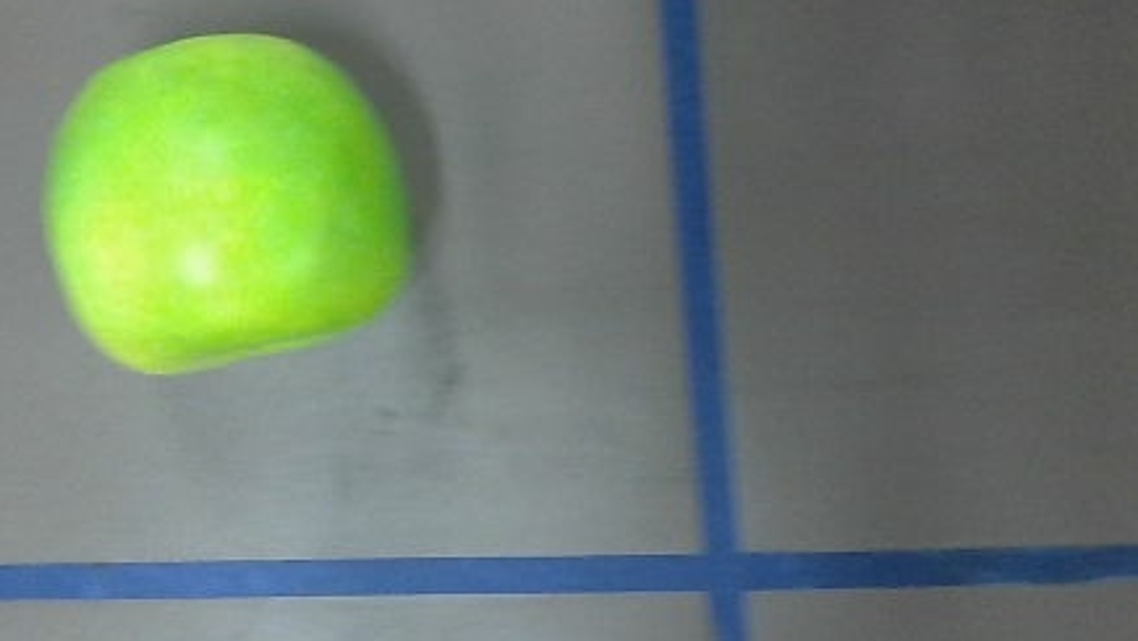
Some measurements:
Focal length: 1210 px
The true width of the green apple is 8 cm.
